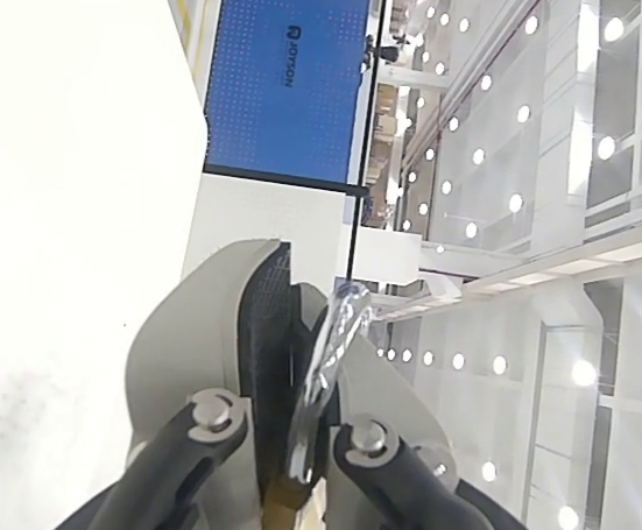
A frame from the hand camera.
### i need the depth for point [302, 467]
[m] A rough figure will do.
0.11 metres.

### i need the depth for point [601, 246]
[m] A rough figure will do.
4.63 metres.

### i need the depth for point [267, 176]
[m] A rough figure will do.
3.15 metres.

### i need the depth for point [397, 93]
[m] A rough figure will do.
6.72 metres.

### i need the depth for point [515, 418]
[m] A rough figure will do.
5.77 metres.

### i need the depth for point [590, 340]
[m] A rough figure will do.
5.14 metres.

